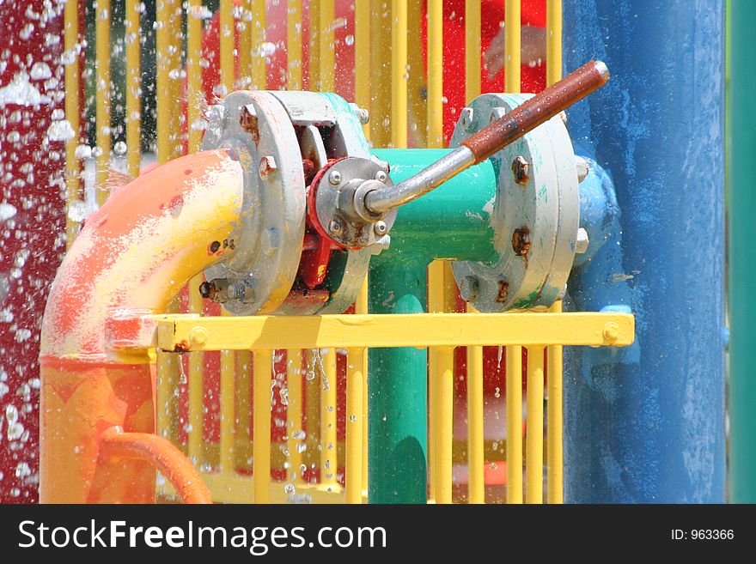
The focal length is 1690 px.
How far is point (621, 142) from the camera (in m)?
1.910
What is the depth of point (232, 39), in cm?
248.5
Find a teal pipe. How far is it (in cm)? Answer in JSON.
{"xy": [406, 294], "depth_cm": 191.4}
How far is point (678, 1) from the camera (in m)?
1.899
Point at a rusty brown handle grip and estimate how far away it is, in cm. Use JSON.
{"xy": [537, 109], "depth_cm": 165.4}
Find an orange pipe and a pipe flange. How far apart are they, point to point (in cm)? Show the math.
Orange pipe: at (122, 287), depth ≈ 166.7 cm
Pipe flange: at (261, 201), depth ≈ 171.7 cm
Difference in the image plane ≈ 15.9 cm
Depth difference = 171.7 - 166.7 = 5.0 cm
Distance = √(difference in the image plane² + depth difference²) = √(15.9² + 5.0²) = 16.7 cm
